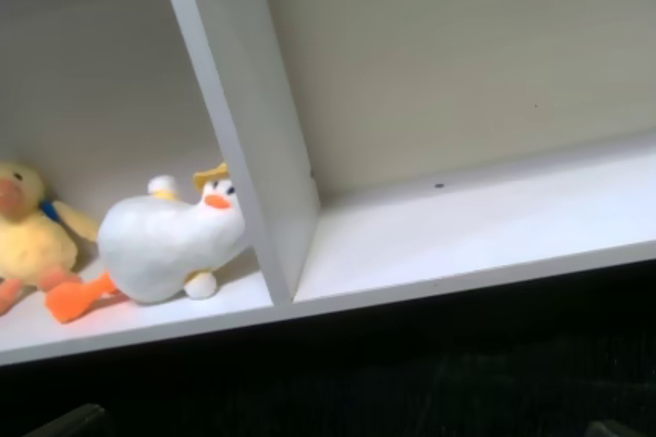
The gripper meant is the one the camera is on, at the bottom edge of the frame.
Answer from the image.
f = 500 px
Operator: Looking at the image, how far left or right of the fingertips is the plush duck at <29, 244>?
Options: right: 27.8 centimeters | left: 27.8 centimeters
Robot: left: 27.8 centimeters
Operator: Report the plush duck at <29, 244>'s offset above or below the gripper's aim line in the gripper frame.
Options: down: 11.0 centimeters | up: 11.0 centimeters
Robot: down: 11.0 centimeters
